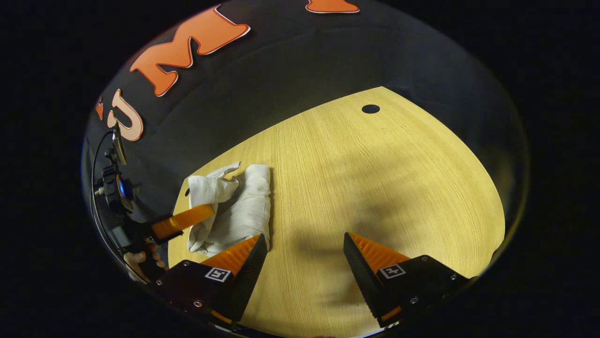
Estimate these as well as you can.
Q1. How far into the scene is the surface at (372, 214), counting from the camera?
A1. 0.225 meters.

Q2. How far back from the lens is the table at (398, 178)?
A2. 0.241 meters.

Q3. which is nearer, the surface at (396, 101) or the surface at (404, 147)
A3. The surface at (404, 147).

